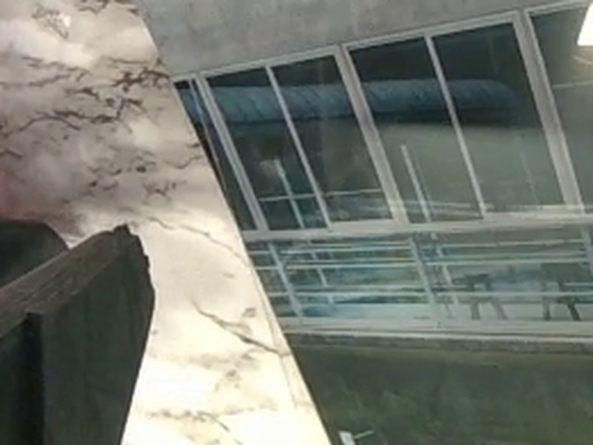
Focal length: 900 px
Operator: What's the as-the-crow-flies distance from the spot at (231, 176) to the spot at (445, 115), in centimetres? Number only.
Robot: 5.7
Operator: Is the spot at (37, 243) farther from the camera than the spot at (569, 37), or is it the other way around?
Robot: spot at (37, 243)
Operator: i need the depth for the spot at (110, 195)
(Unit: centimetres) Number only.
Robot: 23.0
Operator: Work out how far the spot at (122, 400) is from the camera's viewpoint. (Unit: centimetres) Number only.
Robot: 14.2
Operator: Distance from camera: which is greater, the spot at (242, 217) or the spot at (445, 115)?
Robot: spot at (242, 217)
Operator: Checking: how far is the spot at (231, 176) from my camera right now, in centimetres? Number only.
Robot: 19.4
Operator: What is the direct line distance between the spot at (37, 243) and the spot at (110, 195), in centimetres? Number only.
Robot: 2.3
